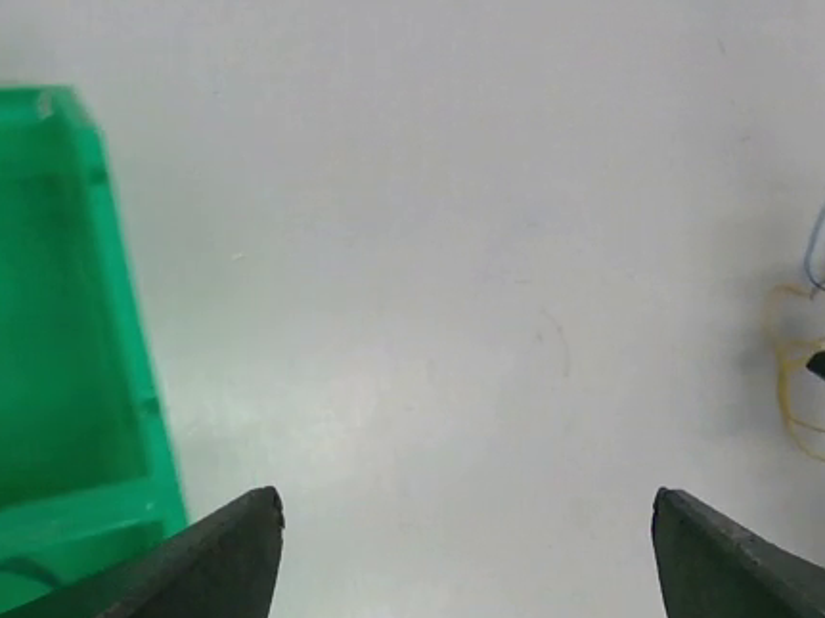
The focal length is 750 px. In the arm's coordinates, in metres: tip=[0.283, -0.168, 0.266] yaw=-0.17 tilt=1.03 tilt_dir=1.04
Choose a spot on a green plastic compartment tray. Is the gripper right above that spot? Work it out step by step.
Green plastic compartment tray: pixel (12, 433)
Where the gripper would land: (211, 472)
Gap right in the picture ≈ -0.084 m
Gap up in the picture ≈ 0.018 m
Picture right, in the arm's axes = (cos(yaw), sin(yaw)) = (cos(-0.17), sin(-0.17)) = (0.986, -0.169)
Picture up, in the arm's axes = (-sin(yaw), cos(yaw)) = (0.169, 0.986)
Move = gap right × picture right + gap up × picture up = -0.084 × (0.986, -0.169) + 0.018 × (0.169, 0.986) = (-0.080, 0.032) m
Goal = tip + move = (0.283, -0.168) + (-0.080, 0.032) = (0.203, -0.136) m
Length of the move = √((-0.080)² + 0.032²) = 0.086 m
Lined up (within 0.02 m)? 0.086 ≥ 0.02, so no
